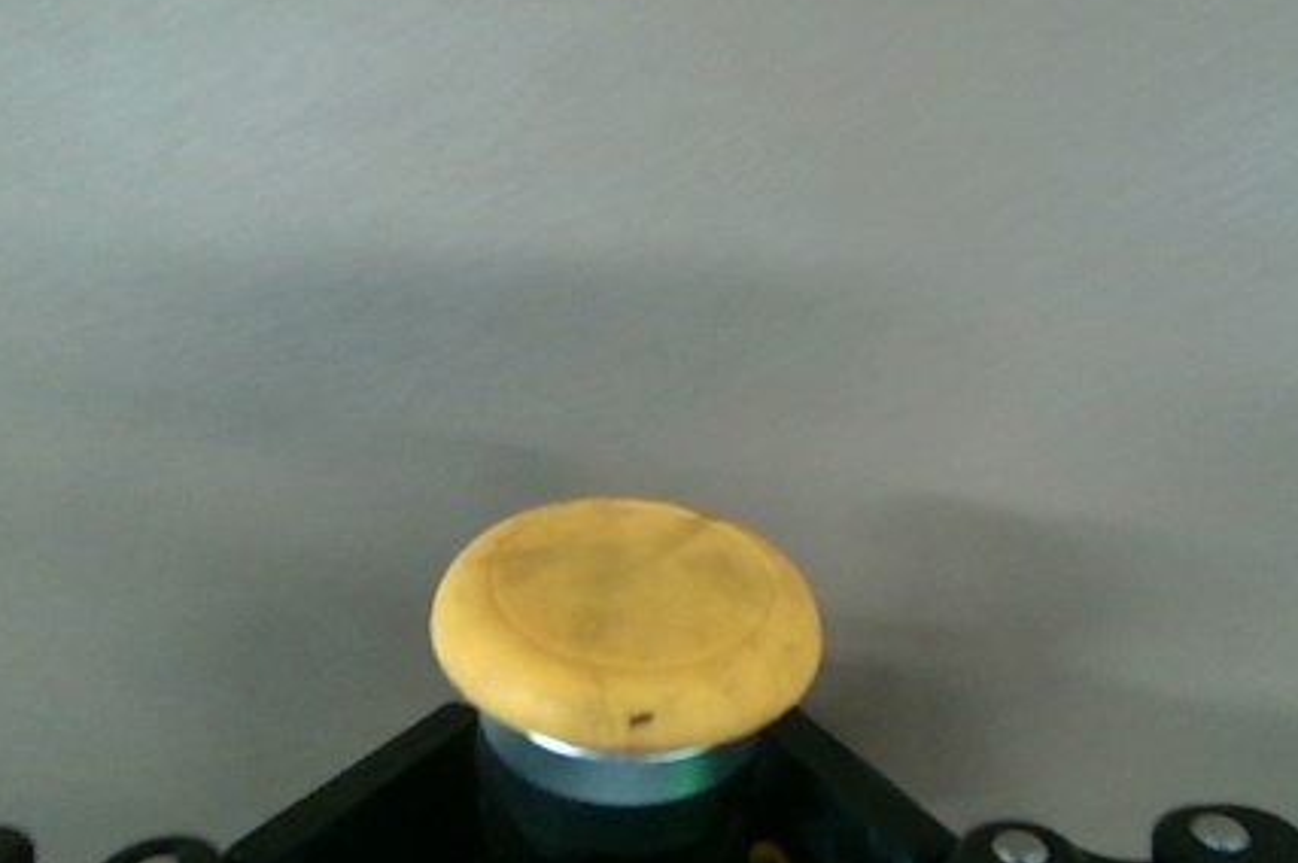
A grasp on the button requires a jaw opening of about 4.1 centimeters.
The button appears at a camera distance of 12.1 centimeters.
